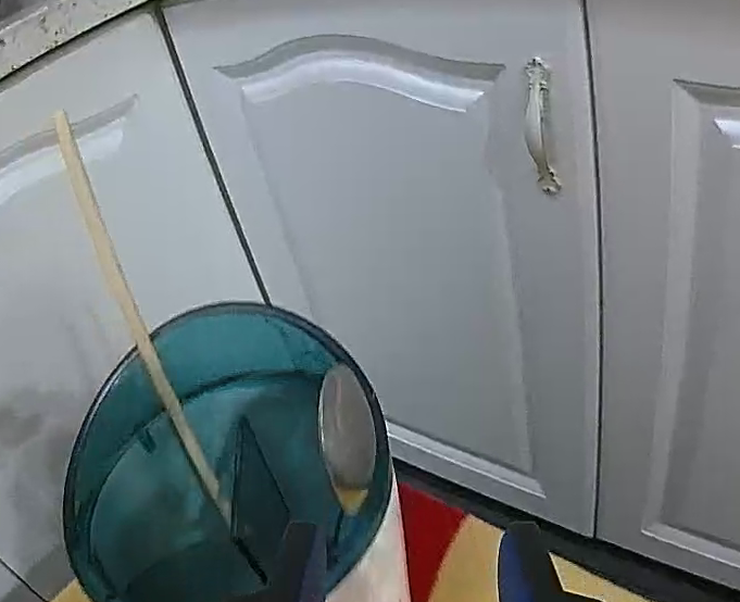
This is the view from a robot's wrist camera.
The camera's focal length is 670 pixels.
At what distance from the camera does the surface at (x=646, y=537) appear?
Somewhere near 69.1 centimeters.
For this image, is the camera closer to the metal spoon @ (x=347, y=436) or not, when compared with the surface at (x=541, y=336)?
yes
Find the distance between the surface at (x=239, y=90) and the camera.
It's roughly 65.3 centimeters from the lens.
In the actual world, the surface at (x=377, y=226) is how far from the metal spoon @ (x=347, y=436)?
approx 48.3 centimeters
Let me know whether the surface at (x=493, y=589) is farther from the camera than 15 centimeters.
yes
I need the actual distance from the surface at (x=239, y=90) to the surface at (x=541, y=336), not the on-screen one.
My estimate is 38.6 centimeters.
Who's closer to the camera, the surface at (x=297, y=166) or the surface at (x=525, y=588)?
The surface at (x=525, y=588) is nearer.
Estimate the camera's range to the surface at (x=377, y=226).
Roughly 66.1 centimeters from the viewpoint.
